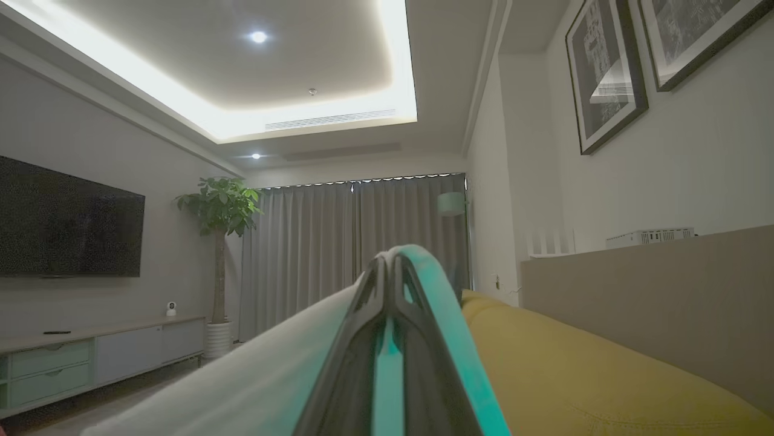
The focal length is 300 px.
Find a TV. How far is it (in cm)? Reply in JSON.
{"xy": [67, 224], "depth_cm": 200.2}
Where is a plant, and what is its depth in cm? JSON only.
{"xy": [221, 206], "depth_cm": 329.6}
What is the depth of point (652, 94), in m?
0.946
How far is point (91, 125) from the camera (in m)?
2.237
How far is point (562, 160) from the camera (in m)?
1.655
